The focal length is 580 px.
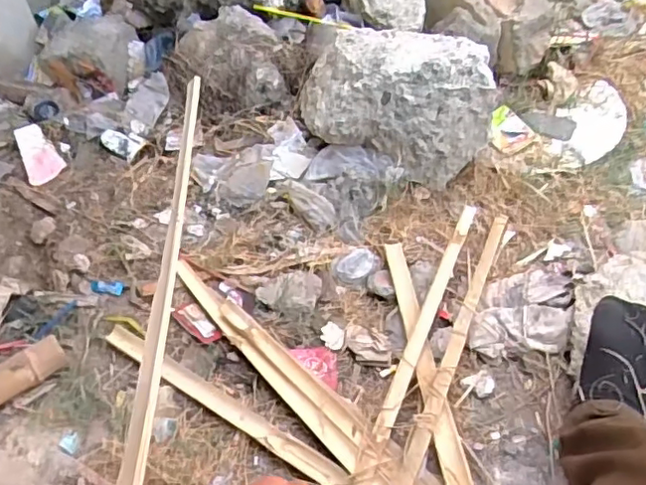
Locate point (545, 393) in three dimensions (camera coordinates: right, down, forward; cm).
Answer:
(31.4, 21.3, 82.5)

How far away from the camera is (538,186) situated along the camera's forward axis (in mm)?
1037

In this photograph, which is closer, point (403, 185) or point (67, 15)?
point (403, 185)

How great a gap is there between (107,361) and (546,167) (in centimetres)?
81.3

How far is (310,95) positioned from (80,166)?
454 mm

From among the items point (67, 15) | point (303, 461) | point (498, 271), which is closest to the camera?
point (303, 461)

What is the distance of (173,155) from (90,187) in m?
0.161

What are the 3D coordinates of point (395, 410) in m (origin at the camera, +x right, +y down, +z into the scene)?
(0.094, 0.220, 0.762)

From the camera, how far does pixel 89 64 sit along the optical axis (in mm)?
1192

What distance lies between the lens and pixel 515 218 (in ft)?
3.337

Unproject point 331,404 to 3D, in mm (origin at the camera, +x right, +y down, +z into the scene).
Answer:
(11, 216, 776)

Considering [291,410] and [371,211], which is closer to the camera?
[291,410]

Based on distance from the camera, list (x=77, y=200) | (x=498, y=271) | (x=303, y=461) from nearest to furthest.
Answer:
(x=303, y=461)
(x=498, y=271)
(x=77, y=200)

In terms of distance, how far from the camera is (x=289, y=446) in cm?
75.3

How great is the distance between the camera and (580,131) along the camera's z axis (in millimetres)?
1118

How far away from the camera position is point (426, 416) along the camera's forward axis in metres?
0.752

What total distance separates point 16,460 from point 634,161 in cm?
110.2

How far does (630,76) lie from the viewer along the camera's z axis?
1200mm

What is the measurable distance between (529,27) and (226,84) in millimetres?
591

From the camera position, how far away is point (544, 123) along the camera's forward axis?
44.76 inches

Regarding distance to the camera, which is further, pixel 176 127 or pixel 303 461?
pixel 176 127

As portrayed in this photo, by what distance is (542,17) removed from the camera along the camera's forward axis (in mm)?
1117

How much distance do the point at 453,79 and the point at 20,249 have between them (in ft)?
2.565
